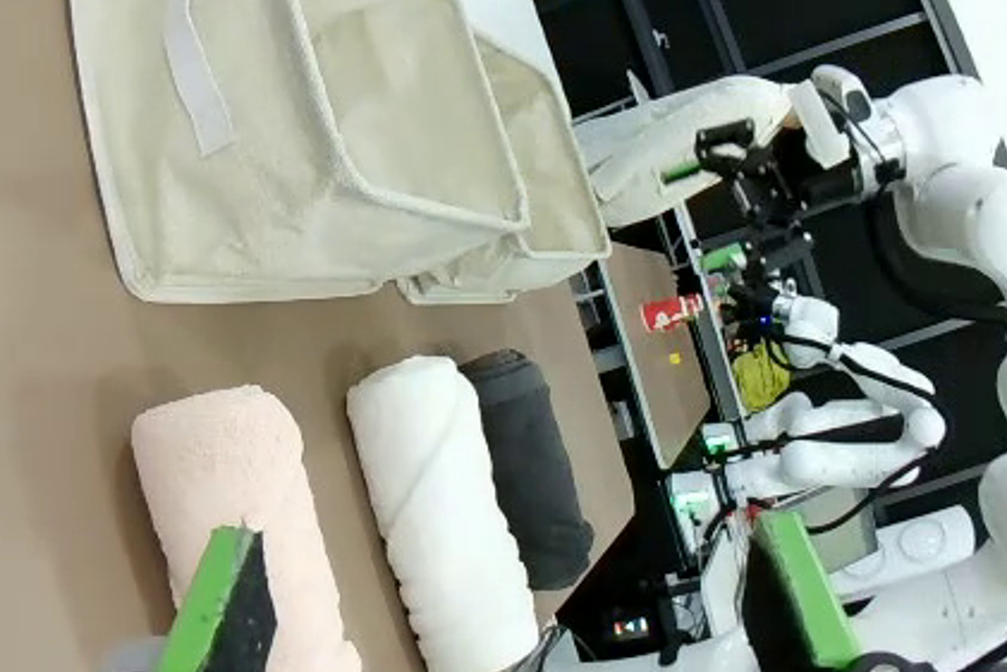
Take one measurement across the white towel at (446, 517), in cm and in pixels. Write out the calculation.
Real span: about 7.5 cm
Edges: (383, 535), (496, 504)
Span in the image = sqrt((496 - 383)^2 + (535 - 504)^2) = 117 px
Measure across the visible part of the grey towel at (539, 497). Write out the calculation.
Real span: about 20.6 cm
Edges: (494, 352), (566, 585)
Span in the image = sqrt((566 - 494)^2 + (585 - 352)^2) = 244 px
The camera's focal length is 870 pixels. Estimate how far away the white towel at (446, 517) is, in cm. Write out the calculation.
Depth = focal length * real span / span in the image = 870 * 7.5 / 117 = 55.8 cm
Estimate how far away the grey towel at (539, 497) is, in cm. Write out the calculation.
Depth = focal length * real span / span in the image = 870 * 20.6 / 244 = 73.5 cm
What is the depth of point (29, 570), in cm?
29.5
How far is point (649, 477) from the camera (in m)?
2.014
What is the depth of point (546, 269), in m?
0.788
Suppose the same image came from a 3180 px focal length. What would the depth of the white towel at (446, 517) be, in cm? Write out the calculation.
Depth = focal length * real span / span in the image = 3180 * 7.5 / 117 = 203.8 cm
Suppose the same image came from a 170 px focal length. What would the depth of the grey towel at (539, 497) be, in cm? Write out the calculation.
Depth = focal length * real span / span in the image = 170 * 20.6 / 244 = 14.4 cm
